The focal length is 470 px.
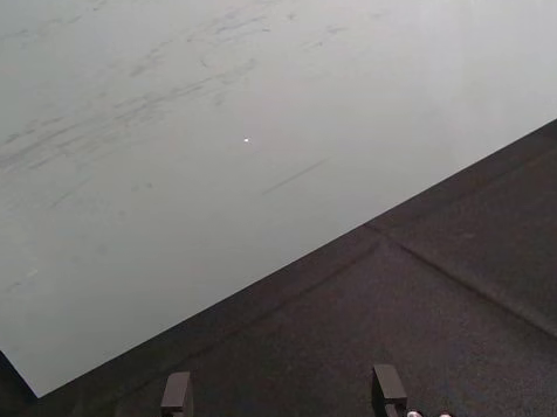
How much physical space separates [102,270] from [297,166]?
327 mm

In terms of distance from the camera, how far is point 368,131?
0.696 metres

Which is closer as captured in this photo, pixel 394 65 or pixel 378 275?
pixel 378 275

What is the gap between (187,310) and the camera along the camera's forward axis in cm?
70.9

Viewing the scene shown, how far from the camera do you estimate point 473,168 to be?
64.6 centimetres

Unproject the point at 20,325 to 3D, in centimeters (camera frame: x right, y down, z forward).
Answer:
(-38.2, 17.4, 67.3)

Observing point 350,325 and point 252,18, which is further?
point 252,18

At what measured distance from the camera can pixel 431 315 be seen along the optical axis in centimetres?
43.0

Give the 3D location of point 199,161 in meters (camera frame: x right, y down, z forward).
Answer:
(-0.114, -0.067, 0.665)

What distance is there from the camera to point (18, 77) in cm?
60.9

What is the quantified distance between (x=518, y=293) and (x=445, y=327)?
2.62 inches

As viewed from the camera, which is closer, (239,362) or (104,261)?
(239,362)

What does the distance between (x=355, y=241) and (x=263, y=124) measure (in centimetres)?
21.1

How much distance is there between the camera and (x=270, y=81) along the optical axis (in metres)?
0.649

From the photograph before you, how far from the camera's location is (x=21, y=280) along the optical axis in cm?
66.5

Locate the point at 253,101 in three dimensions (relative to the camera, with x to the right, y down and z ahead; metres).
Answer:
(-0.036, -0.151, 0.653)

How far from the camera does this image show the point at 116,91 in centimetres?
62.8

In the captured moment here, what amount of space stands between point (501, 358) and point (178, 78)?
1.674 feet

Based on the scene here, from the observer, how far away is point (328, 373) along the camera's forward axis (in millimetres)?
429

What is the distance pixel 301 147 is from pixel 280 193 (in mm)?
74

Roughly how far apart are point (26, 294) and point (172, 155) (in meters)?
0.300
